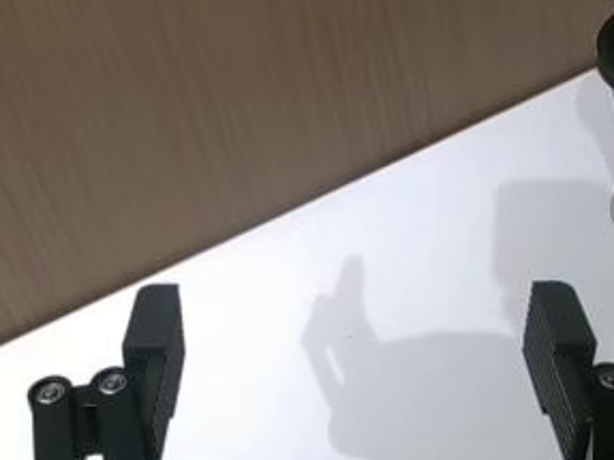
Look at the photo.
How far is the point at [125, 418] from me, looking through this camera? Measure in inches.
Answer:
Approximately 6.2 in.
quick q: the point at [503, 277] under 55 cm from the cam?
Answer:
Yes.
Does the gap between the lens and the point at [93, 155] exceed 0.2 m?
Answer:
Yes.
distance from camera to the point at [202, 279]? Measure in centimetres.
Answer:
Approximately 39.2 cm.
